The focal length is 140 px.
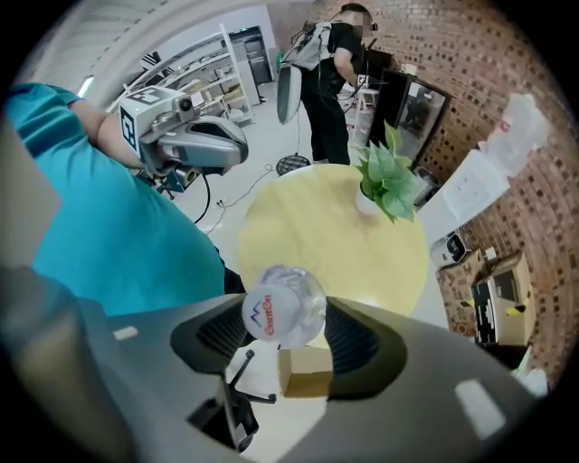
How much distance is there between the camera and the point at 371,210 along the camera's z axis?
1.206 ft
